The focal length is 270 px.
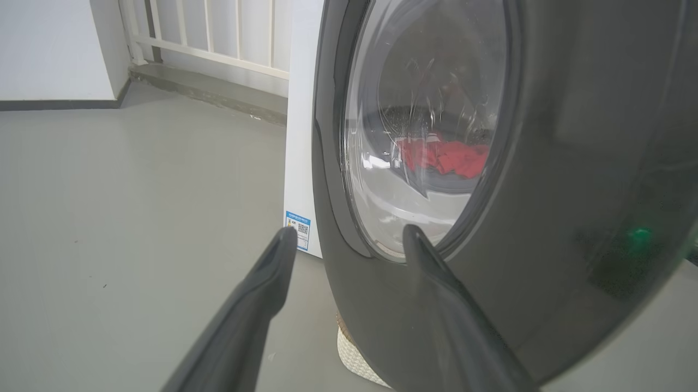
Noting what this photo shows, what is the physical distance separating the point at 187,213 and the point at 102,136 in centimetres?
57.9

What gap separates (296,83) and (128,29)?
1087mm

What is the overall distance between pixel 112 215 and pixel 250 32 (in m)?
0.77

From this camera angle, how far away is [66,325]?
17.84 inches

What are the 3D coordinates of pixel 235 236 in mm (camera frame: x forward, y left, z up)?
(699, 296, -124)

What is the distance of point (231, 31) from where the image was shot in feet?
3.26

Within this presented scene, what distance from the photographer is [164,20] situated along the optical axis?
101.1 centimetres

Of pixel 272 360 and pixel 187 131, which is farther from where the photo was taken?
pixel 187 131

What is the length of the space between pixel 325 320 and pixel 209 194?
52.9cm

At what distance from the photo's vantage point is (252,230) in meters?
0.73

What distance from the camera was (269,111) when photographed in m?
1.08

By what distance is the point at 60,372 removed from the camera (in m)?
0.39

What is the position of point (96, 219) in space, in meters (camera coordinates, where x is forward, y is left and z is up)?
(0.666, 0.652, -0.078)

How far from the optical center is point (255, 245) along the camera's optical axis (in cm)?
68.3

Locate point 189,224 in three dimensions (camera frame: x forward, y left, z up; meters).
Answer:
(0.705, 0.423, -0.094)

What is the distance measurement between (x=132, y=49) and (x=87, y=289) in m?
1.05

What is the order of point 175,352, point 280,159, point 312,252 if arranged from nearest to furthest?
point 175,352 < point 312,252 < point 280,159

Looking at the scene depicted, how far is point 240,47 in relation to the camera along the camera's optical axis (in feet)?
3.35

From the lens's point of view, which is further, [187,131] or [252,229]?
[187,131]

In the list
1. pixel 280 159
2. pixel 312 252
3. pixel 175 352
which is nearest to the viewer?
pixel 175 352

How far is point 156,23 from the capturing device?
1.02 m

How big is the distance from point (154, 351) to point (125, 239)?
0.32 m

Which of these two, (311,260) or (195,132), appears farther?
(195,132)
